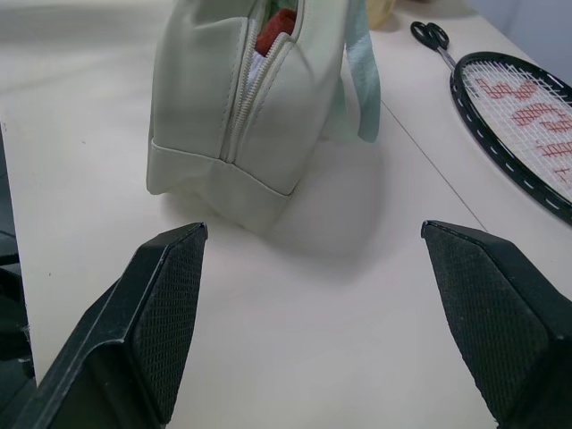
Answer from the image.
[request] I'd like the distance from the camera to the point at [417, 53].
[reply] 51.1 cm.
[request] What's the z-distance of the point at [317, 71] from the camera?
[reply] 20.7 cm.
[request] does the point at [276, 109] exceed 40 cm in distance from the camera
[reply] No.
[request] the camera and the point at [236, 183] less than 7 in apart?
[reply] No.
